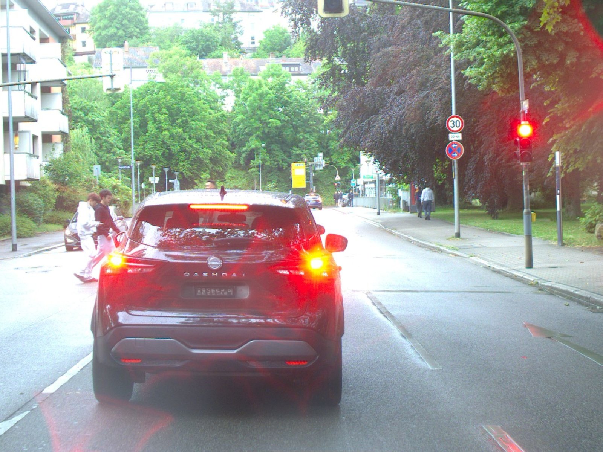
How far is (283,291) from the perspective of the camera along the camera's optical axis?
29.1ft

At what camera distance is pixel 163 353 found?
28.8ft

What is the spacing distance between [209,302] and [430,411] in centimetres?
193

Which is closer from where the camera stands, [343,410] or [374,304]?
[343,410]

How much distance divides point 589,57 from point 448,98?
1213 cm

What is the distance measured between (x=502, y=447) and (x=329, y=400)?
1.40 meters

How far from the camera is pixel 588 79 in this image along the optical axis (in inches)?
1580

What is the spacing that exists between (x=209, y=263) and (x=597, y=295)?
12.6 meters

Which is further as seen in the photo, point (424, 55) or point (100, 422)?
point (424, 55)

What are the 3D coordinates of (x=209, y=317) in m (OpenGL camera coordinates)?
(-0.63, -0.62, -8.81)

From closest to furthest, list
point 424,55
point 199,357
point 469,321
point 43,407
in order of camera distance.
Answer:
1. point 199,357
2. point 43,407
3. point 469,321
4. point 424,55

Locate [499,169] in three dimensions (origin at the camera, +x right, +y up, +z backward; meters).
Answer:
(8.63, 2.45, -56.47)

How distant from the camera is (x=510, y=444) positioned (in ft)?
27.1

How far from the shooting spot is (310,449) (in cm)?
822

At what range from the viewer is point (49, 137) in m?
68.3

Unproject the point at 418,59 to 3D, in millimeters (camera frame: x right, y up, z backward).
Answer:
(4774, 6795, -52967)

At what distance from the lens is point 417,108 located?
54.1 m

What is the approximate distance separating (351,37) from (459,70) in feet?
77.3

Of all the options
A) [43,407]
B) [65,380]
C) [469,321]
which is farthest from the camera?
[469,321]

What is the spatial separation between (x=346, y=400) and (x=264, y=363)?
0.69 meters

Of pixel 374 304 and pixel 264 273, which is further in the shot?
pixel 374 304

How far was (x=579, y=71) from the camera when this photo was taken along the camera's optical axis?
4028 centimetres

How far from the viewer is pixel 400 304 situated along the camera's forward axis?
19.2 meters
